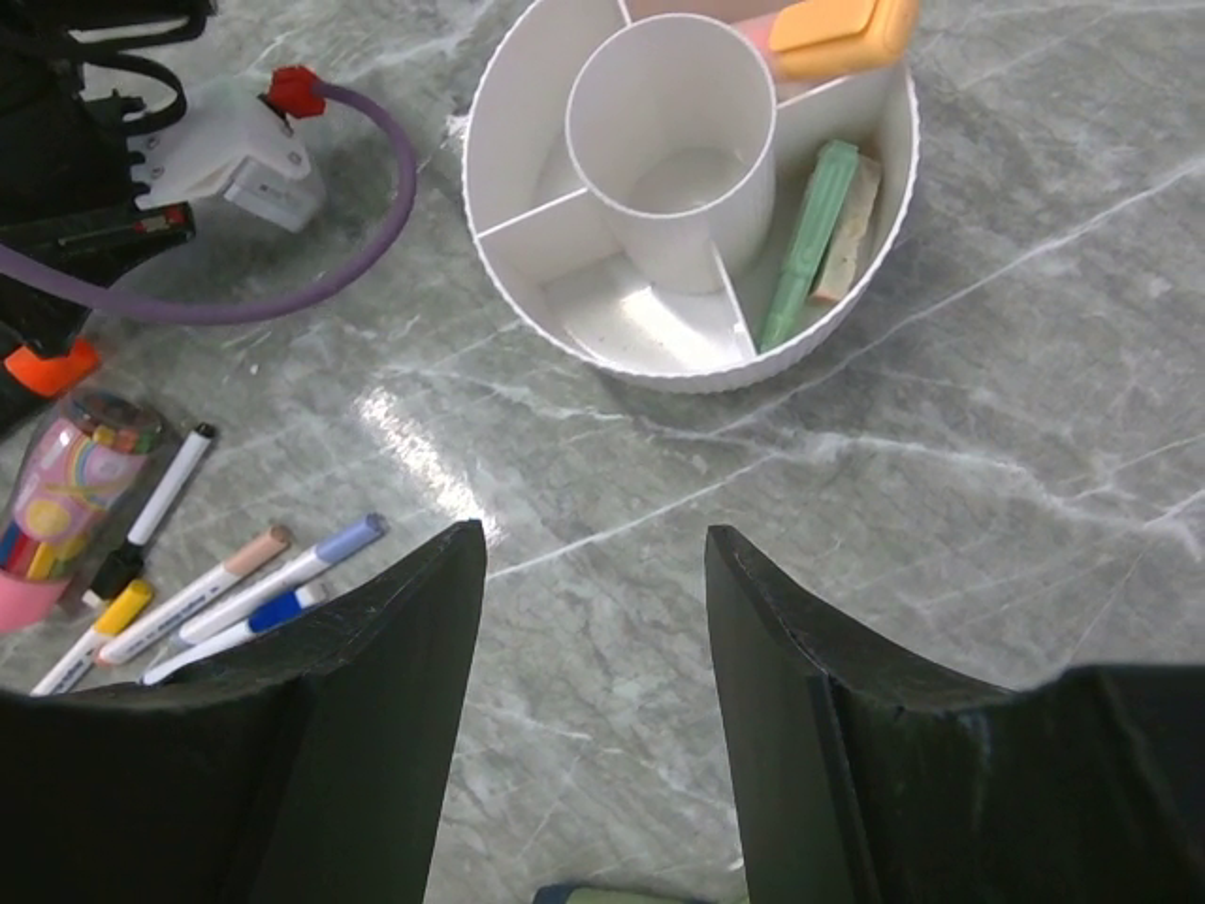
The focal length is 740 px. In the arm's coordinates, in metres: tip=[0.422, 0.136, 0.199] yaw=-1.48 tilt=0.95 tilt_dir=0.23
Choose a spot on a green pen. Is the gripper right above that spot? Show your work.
Green pen: pixel (825, 193)
Spot straight below the gripper: (686, 512)
Error right in the image ~ 0.057 m
Error up in the image ~ 0.115 m
Image right, in the arm's axes = (cos(yaw), sin(yaw)) = (cos(-1.48), sin(-1.48)) = (0.091, -0.996)
Image up, in the arm's axes = (-sin(yaw), cos(yaw)) = (0.996, 0.091)
Move = error right * image right + error up * image up = 0.057 * (0.091, -0.996) + 0.115 * (0.996, 0.091) = (0.120, -0.046) m
Goal = tip + move = (0.422, 0.136) + (0.120, -0.046) = (0.542, 0.090) m
Length of the move = sqrt(0.120**2 + (-0.046)**2) = 0.129 m
Lined up (within 0.02 m)? 0.129 >= 0.02, so no
